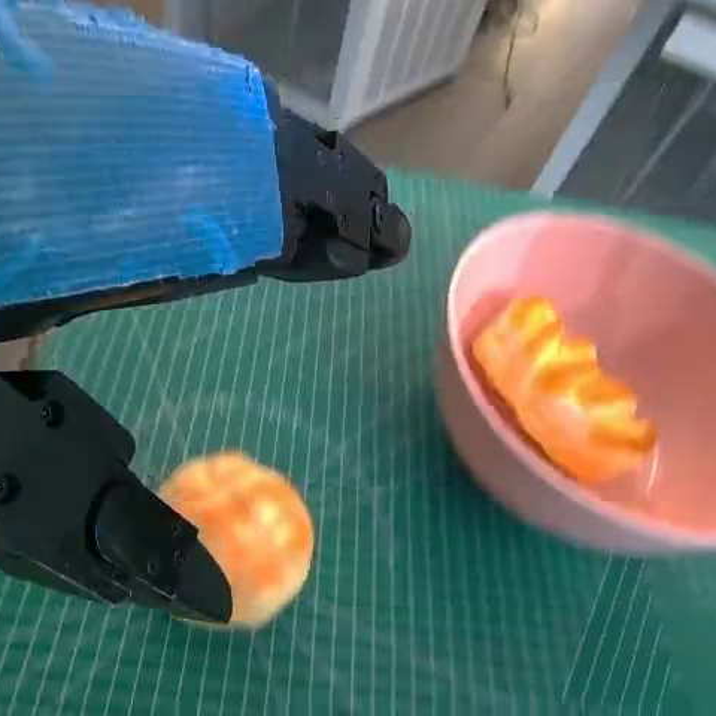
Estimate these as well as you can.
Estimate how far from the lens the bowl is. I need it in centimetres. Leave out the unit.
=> 33.3
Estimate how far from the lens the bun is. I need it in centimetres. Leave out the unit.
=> 24.8
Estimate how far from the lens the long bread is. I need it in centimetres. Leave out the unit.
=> 30.0
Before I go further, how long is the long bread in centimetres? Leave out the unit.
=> 10.4
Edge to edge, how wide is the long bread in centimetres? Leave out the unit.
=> 5.5
